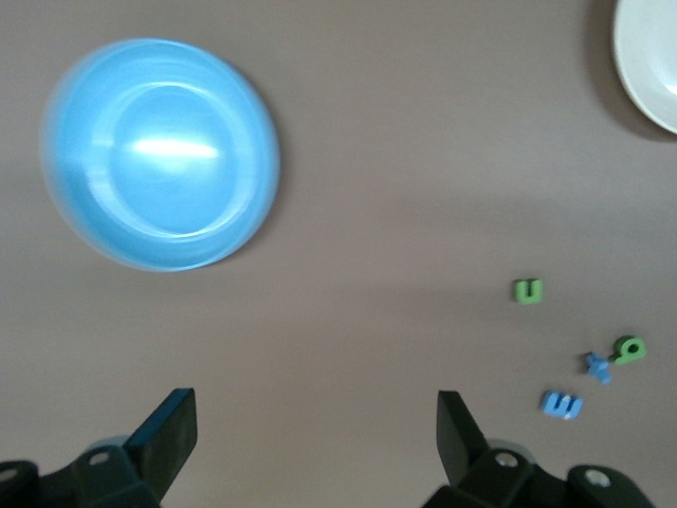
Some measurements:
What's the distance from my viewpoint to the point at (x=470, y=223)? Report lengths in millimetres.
I'd say 396 mm.

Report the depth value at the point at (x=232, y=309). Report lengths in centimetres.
Roughly 41.3 cm.

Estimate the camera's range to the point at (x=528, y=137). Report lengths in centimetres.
About 38.0 cm.

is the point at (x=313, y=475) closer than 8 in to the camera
Nope

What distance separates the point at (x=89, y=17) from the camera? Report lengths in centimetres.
Approximately 35.8 cm.

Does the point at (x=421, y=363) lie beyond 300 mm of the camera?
Yep

